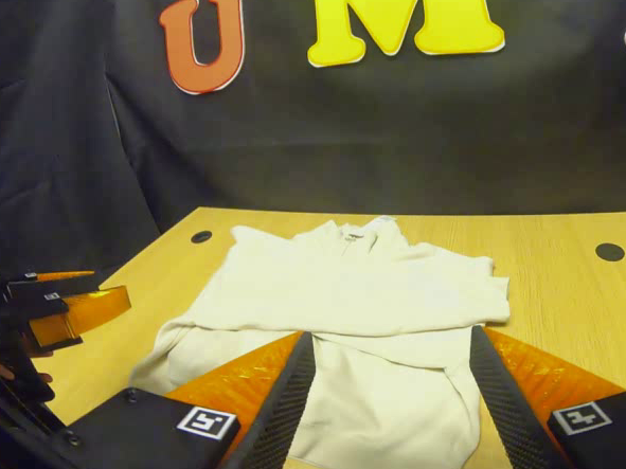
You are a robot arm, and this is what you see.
[request] distance the tabletop at column 614, row 317 and the spot at pixel column 269, row 66
[reply] 83.6 cm.
[request] distance the spot at pixel column 139, row 278 and the garment at column 349, row 296
[reply] 50.5 cm.
[request] distance the spot at pixel column 236, row 162 and the spot at pixel column 572, row 180
[reply] 79.5 cm.
[request] distance the spot at pixel column 394, row 236 and the spot at pixel column 616, row 93
[reply] 53.7 cm.
